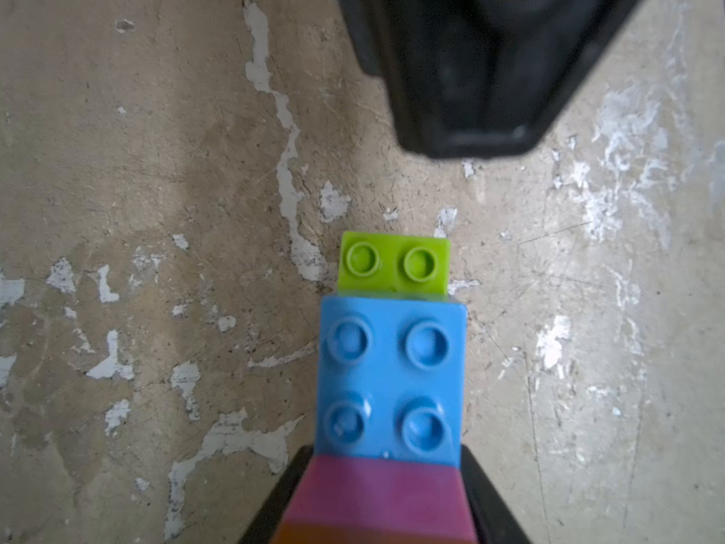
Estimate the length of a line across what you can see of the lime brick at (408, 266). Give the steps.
Real span ≈ 3.0 cm
Edges: (340, 262), (448, 269)
Apparent span = √((448 - 340)² + (269 - 262)²) = 108 px
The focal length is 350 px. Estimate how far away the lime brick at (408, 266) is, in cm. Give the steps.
Depth = focal length × real span / apparent span = 350 × 3.0 / 108 = 9.7 cm
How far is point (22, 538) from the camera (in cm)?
14.9
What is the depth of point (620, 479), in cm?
12.4
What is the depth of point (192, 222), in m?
0.150
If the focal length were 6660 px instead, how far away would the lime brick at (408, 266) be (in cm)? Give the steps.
Depth = focal length × real span / apparent span = 6660 × 3.0 / 108 = 185.0 cm
